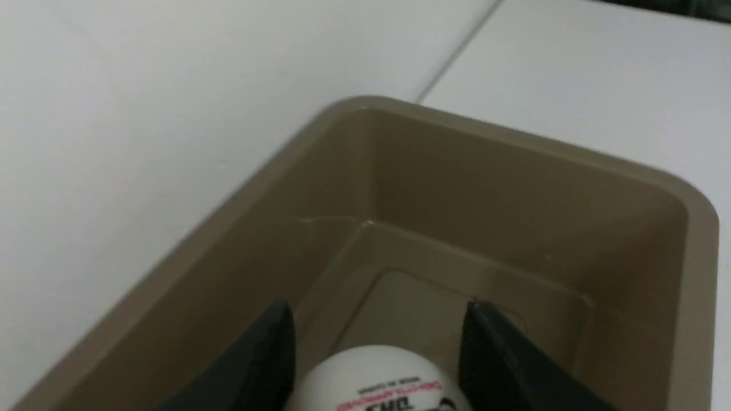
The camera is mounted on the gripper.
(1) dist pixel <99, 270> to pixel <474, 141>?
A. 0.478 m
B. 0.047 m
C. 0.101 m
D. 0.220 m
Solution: D
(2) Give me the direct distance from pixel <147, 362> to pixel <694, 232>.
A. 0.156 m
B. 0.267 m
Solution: B
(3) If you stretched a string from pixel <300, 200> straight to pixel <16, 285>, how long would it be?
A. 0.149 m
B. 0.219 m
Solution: A
